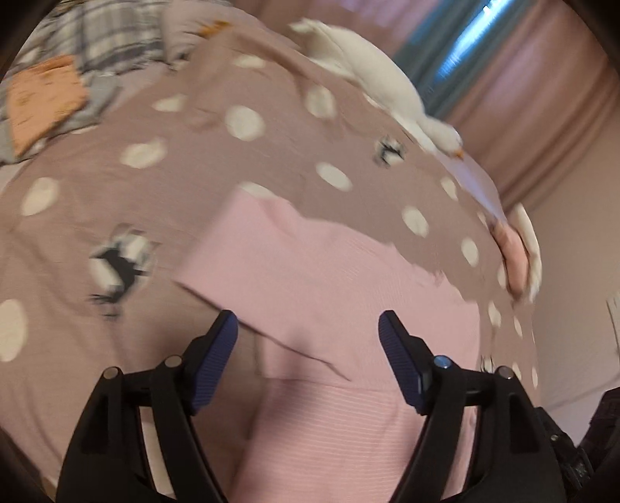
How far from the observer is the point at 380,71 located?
1.630 feet

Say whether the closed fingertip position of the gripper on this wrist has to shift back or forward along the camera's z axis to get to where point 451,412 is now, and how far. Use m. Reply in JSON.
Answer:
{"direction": "back", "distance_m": 0.083}

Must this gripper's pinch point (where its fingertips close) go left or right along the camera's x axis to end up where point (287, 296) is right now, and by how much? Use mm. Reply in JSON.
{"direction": "left", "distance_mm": 26}

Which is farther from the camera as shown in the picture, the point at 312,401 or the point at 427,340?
the point at 427,340

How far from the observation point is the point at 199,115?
32.8 centimetres

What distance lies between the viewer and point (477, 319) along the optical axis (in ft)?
1.208

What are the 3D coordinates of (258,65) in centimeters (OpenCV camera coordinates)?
(-11.2, -40.1, 38.2)

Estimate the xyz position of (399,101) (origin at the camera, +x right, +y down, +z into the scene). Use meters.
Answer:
(0.262, -0.451, 0.567)

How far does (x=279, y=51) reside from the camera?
14.79 inches

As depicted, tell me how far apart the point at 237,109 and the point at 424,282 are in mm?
457

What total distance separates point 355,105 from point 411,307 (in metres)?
0.459

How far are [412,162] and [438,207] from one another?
0.127m

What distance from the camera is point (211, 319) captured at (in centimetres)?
20.6

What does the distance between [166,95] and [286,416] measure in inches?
23.68

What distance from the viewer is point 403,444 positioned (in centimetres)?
19.9

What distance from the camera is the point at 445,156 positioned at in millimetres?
842

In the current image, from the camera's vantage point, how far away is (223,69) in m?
0.366

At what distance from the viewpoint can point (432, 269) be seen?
0.422 m

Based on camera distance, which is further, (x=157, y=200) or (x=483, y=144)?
(x=483, y=144)

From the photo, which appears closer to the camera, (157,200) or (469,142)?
(157,200)

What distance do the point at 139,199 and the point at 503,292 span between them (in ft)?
2.875

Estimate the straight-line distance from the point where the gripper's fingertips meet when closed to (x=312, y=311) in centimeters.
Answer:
13.2

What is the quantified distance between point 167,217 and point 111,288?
10.8cm

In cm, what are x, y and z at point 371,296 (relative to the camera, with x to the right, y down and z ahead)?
(8.1, 5.8, 31.0)

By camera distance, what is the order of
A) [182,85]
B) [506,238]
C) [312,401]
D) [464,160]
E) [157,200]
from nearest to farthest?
1. [312,401]
2. [157,200]
3. [182,85]
4. [506,238]
5. [464,160]

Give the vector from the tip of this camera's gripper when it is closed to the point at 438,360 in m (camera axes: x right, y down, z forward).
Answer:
(0.048, 0.006, -0.057)

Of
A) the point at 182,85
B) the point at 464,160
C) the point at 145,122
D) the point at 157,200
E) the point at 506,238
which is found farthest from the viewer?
the point at 464,160
